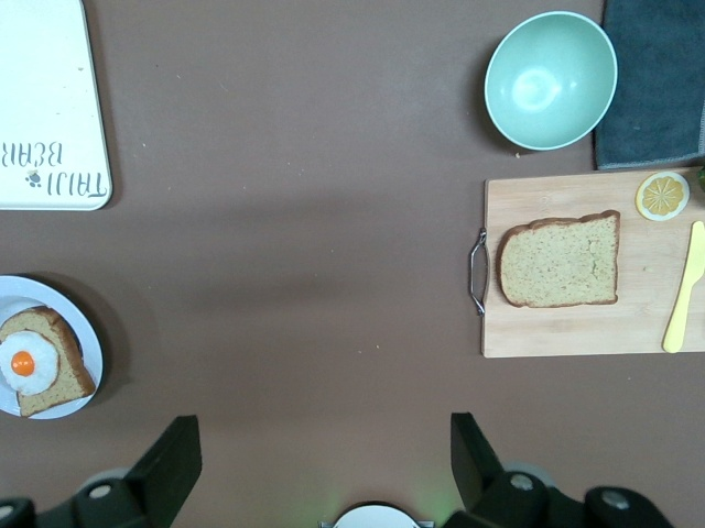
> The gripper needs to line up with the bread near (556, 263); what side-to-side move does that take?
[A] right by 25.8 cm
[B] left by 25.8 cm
A
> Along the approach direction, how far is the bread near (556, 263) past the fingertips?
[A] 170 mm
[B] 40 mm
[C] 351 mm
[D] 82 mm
C
